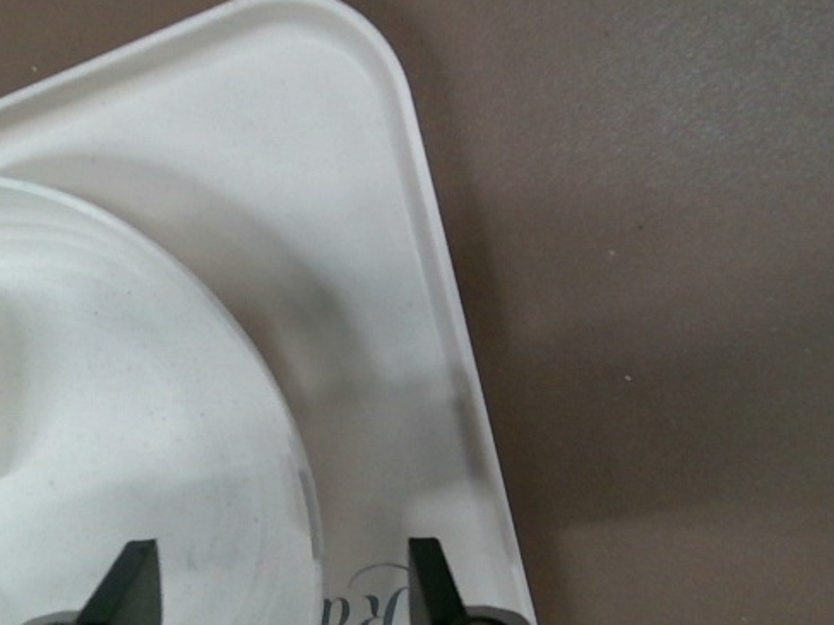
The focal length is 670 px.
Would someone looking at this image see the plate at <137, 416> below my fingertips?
no

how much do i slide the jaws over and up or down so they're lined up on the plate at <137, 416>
1.9 in to the left, 1.0 in up

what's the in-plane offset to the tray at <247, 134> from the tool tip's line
0.4 in to the left, 4.3 in up

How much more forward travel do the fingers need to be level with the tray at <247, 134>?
1.2 in

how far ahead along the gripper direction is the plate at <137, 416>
1.9 in

